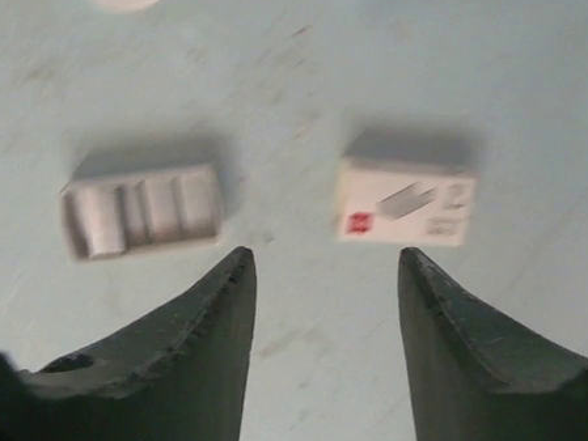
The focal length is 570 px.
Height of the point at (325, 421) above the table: 0 millimetres.
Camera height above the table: 219 millimetres.
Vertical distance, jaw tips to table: 86 millimetres.
